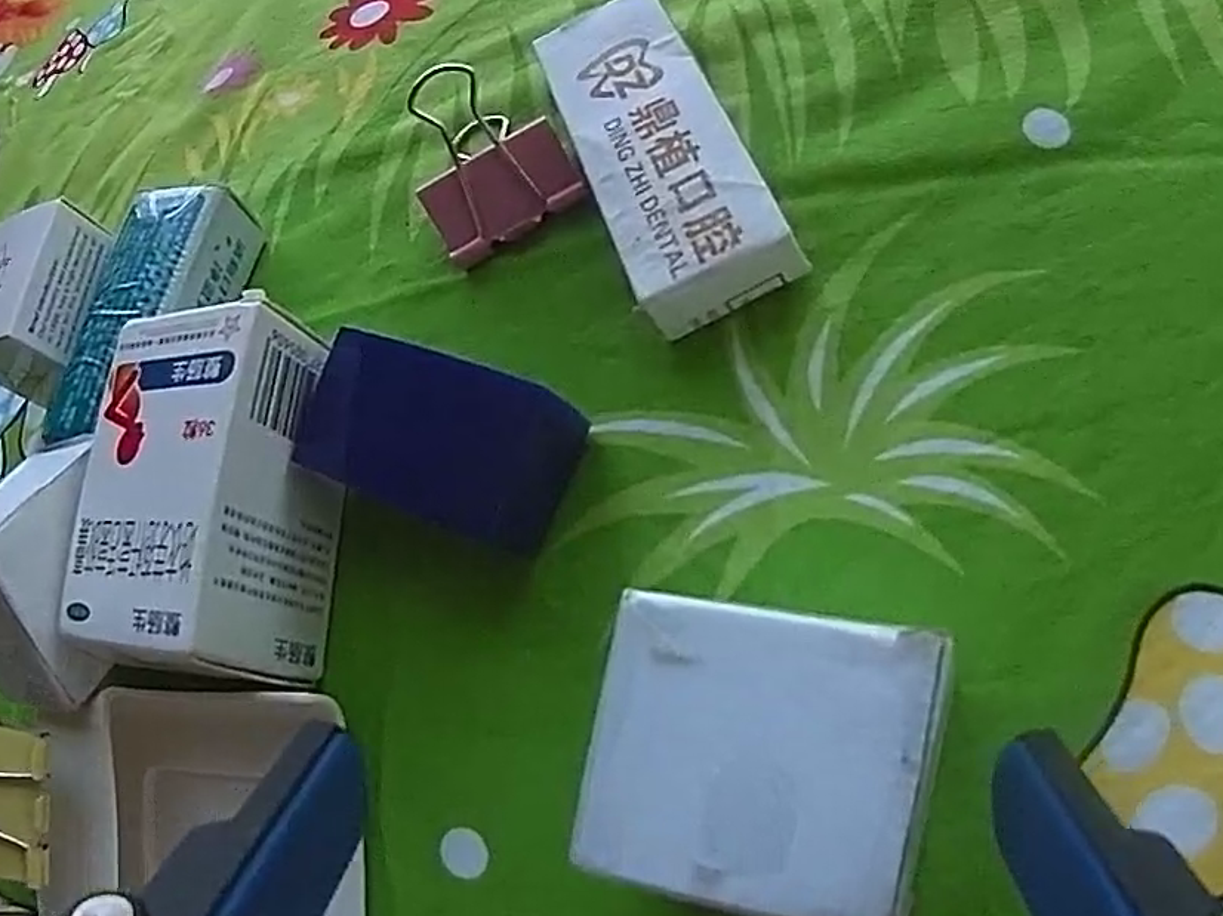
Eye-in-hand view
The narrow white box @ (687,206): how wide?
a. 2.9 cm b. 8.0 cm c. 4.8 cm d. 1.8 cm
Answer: a. 2.9 cm
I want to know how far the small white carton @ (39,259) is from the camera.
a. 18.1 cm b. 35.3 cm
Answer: a. 18.1 cm
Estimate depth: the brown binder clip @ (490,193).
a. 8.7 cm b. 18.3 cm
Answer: b. 18.3 cm
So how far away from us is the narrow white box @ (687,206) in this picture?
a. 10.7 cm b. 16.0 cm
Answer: b. 16.0 cm
